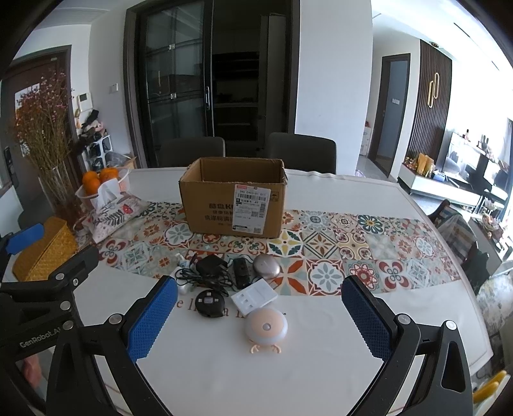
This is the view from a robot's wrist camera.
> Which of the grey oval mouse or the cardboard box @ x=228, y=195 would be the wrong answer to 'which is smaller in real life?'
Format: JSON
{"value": "the cardboard box"}
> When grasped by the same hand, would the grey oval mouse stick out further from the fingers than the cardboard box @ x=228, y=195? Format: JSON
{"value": "no"}
